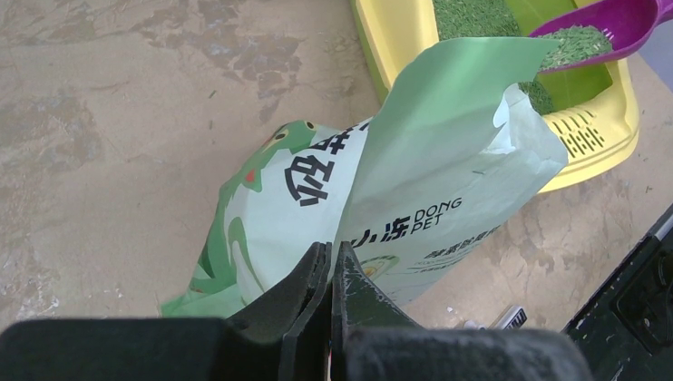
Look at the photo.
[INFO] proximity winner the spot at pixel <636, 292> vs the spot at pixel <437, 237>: spot at pixel <437, 237>
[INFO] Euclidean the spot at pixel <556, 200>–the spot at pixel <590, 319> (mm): 139
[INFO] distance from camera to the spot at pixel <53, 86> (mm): 372
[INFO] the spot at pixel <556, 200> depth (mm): 462
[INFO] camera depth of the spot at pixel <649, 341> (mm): 419
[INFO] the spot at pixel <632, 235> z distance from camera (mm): 474
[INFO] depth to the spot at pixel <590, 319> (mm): 419
